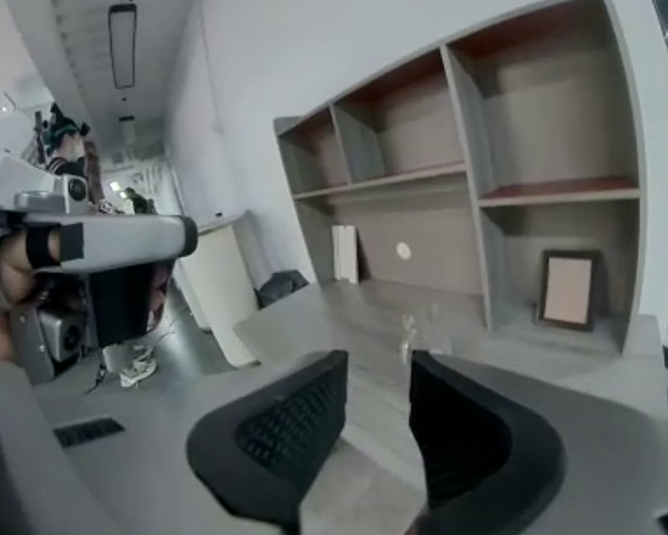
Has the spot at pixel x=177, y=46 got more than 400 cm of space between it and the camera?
no
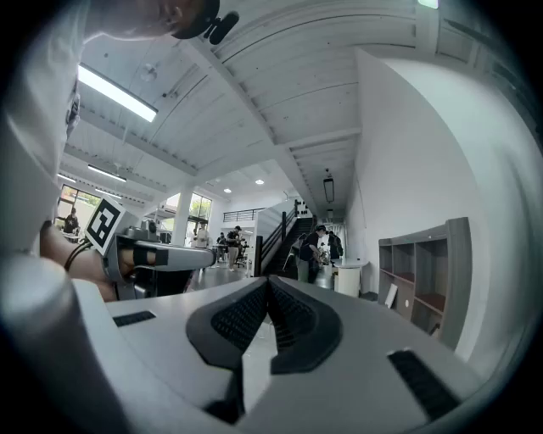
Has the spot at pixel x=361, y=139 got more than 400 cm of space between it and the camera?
no
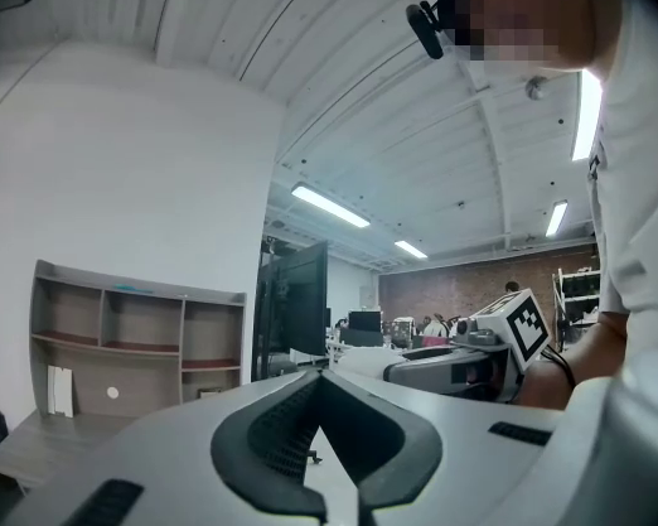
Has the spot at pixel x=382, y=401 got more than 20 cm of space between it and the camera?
no
